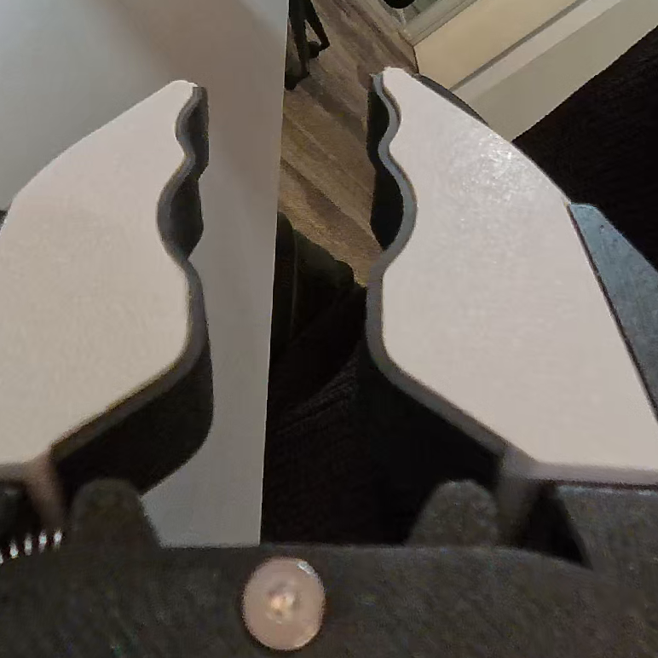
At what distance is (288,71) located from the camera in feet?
7.146

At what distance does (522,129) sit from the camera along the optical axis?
3.206 meters

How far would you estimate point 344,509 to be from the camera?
25.2 cm

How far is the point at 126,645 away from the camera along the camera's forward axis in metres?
0.055

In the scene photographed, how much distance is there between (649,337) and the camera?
79mm

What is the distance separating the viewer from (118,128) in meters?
0.103

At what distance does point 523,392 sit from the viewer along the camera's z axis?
0.074m
